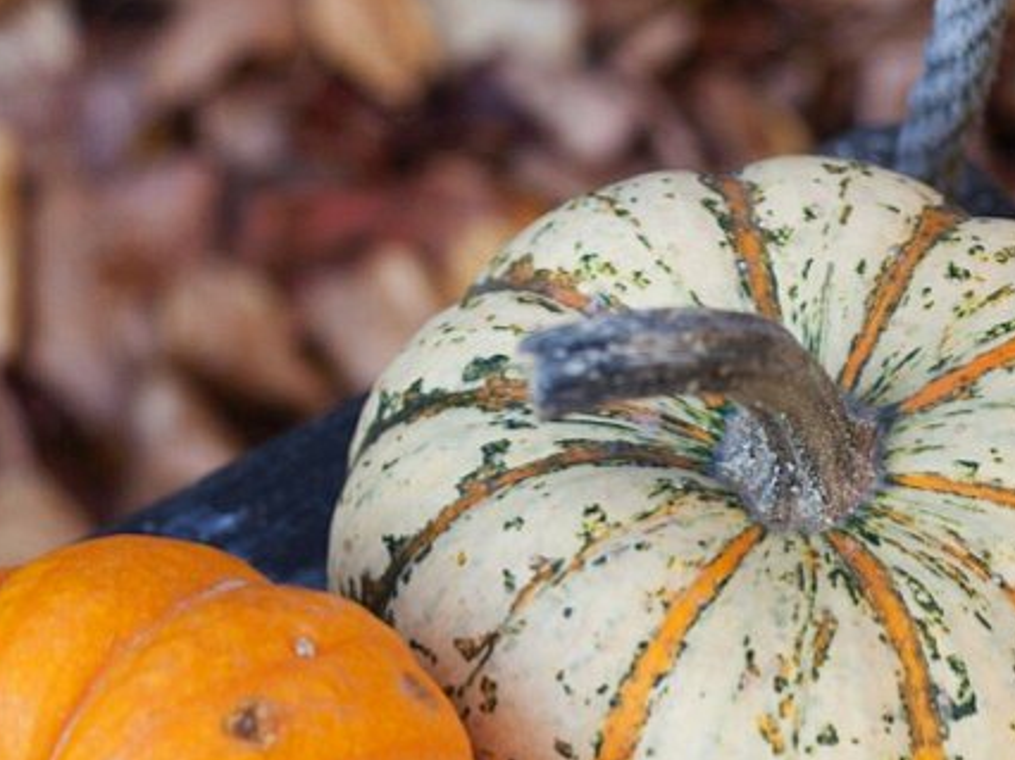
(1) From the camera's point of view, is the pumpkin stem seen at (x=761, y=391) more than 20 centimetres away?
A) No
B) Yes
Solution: B
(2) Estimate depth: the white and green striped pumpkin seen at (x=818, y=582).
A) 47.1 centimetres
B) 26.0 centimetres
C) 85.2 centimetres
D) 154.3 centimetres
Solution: A
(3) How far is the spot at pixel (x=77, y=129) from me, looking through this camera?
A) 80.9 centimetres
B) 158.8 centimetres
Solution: A
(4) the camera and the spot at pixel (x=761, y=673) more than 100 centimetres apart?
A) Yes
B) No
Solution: B
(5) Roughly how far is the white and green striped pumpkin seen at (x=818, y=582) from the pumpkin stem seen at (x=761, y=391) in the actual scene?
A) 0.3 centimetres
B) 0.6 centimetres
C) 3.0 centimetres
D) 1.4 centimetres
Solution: C
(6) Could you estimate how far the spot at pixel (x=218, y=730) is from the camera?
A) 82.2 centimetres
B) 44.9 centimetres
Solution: B
